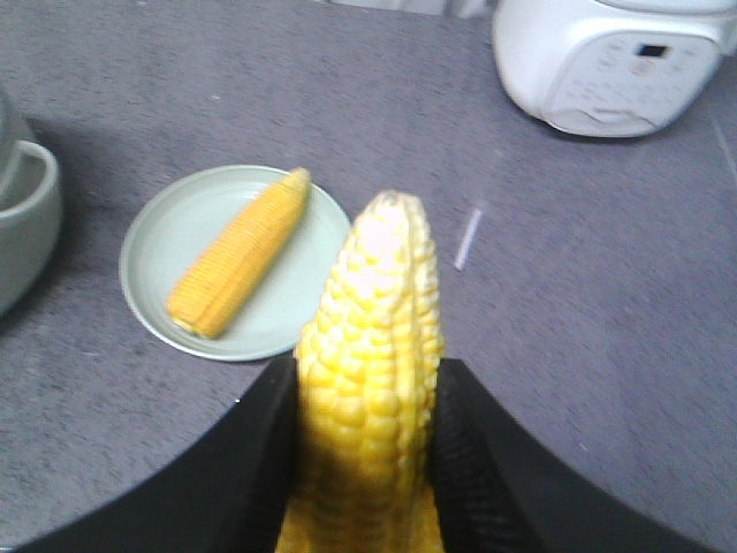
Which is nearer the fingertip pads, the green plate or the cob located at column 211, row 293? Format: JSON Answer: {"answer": "cob"}
